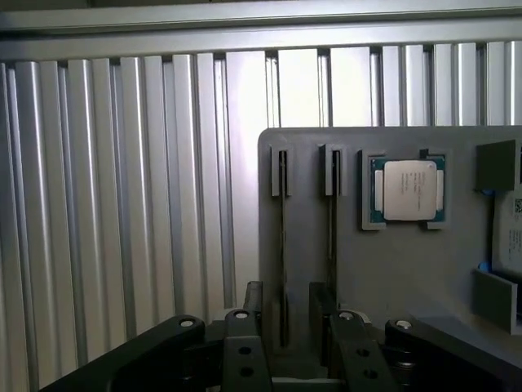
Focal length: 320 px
With the gripper opened to 1.7cm, will the square silver-capped processor chip fit between the fingers?
no
Could you work out the distance between the grey plastic holder plate at (404, 269) and the square silver-capped processor chip at (410, 180)? Answer in centimeters.
6.8cm
